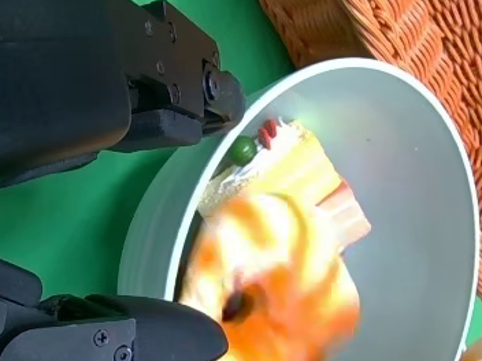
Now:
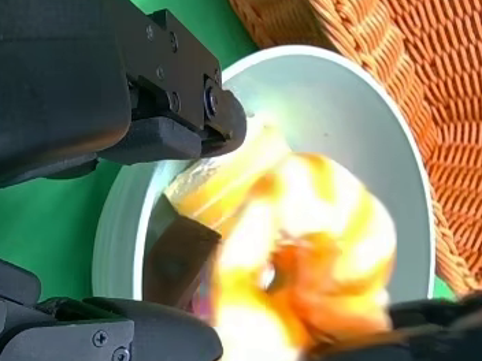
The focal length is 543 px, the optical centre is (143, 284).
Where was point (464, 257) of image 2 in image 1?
out of view
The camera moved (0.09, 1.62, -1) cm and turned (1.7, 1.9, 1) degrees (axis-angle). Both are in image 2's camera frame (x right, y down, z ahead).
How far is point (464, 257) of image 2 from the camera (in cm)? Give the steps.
Same point in image 1: out of view, so can't triangulate
Estimated depth ≈ 37.0 cm
